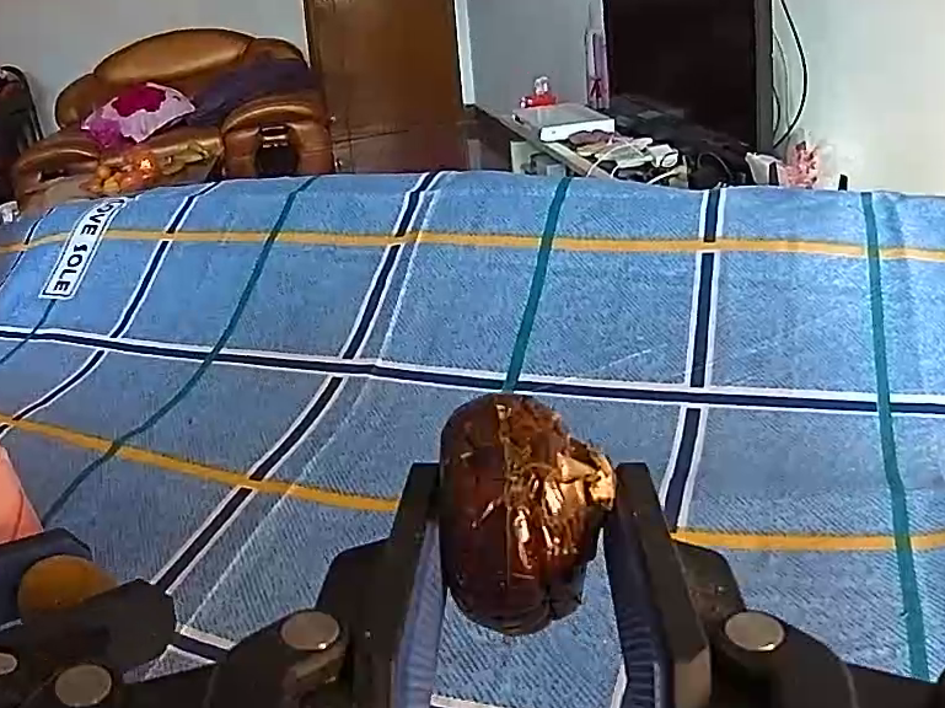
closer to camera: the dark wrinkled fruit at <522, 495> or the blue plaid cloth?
dark wrinkled fruit
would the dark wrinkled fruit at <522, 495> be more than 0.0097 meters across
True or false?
true
